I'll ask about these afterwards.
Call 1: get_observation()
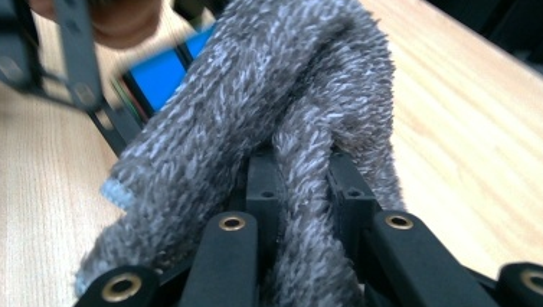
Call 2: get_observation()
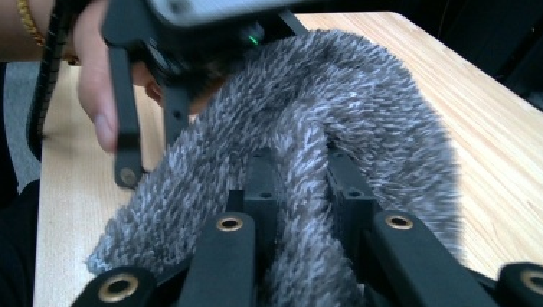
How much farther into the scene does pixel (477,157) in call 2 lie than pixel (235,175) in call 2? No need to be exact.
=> Looks like 0.25 m.
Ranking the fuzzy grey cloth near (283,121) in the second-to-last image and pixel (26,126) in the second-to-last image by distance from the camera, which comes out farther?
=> That's pixel (26,126) in the second-to-last image.
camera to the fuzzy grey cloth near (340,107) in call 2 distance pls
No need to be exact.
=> 0.10 m, roughly.
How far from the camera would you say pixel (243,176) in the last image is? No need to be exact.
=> Pixel (243,176) in the last image sits about 0.09 m away.
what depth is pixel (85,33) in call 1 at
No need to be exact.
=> Depth: 0.11 m.
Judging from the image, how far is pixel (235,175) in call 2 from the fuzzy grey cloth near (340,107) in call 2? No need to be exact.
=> Around 0.04 m.
